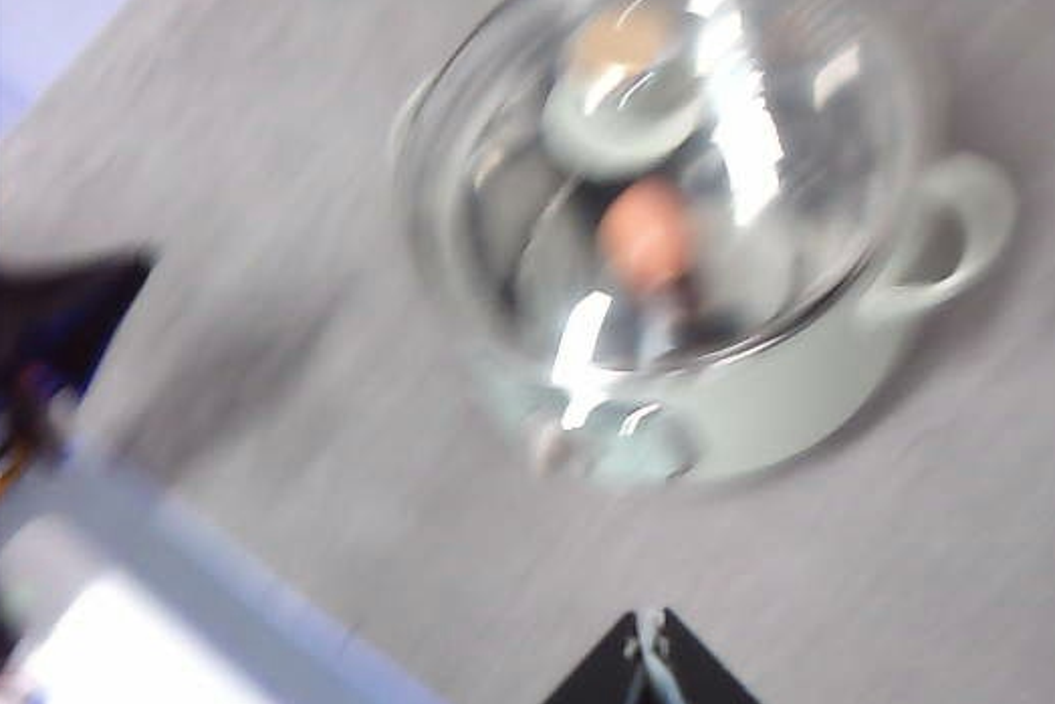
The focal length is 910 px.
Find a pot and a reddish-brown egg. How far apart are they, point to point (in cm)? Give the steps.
Pot: at (795, 412), depth ≈ 42.0 cm
Reddish-brown egg: at (644, 235), depth ≈ 44.7 cm
Offset across the image ≈ 11.3 cm
Depth offset = 44.7 − 42.0 = 2.7 cm
Total distance = √(offset across the image² + depth offset²) = √(11.3² + 2.7²) = 11.6 cm
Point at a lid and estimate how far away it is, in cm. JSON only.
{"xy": [773, 162], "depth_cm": 49.7}
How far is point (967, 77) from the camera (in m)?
0.569
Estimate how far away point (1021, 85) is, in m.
0.558
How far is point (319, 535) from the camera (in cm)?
54.3
